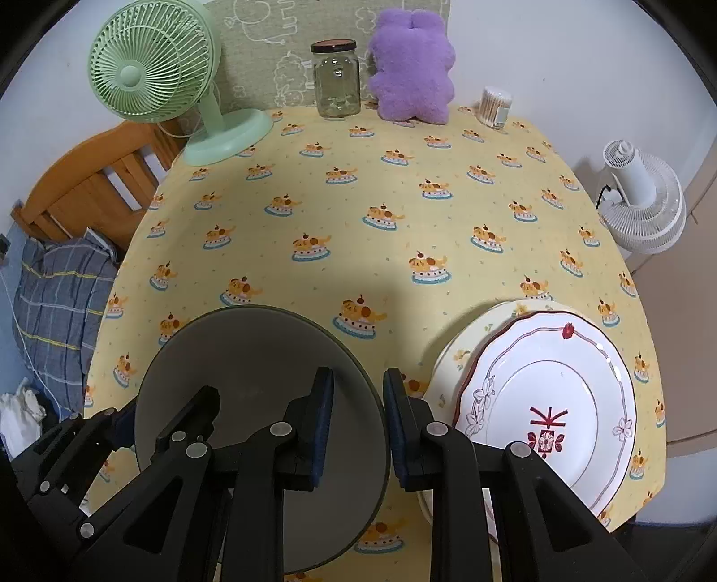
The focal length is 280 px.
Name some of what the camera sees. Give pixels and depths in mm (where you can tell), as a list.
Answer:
- green fan (179,90)
- glass jar (337,80)
- bowl (251,366): 139 mm
- white floor fan (640,210)
- cream plate (465,340): 177 mm
- cotton swab tub (495,104): 341 mm

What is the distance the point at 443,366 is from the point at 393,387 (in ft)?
0.264

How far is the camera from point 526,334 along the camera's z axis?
0.169 meters

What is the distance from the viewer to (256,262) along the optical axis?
0.858 feet

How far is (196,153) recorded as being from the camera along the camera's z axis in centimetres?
34.9

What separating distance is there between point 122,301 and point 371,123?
0.442 meters

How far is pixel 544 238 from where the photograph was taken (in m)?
0.266

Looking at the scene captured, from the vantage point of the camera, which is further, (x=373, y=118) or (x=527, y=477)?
(x=373, y=118)

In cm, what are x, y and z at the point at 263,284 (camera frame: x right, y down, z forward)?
(-8.8, -2.2, 25.0)

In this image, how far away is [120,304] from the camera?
0.246 m

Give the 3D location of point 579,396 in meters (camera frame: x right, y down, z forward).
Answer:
(0.183, 0.074, 0.163)

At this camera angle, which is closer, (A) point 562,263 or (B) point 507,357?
(B) point 507,357

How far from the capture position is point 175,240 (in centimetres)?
28.2

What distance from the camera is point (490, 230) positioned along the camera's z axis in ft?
0.888

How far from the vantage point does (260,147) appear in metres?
0.356

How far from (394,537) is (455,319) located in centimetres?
18.8

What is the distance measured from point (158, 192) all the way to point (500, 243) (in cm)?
49.1

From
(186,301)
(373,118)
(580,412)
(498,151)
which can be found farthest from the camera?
(373,118)
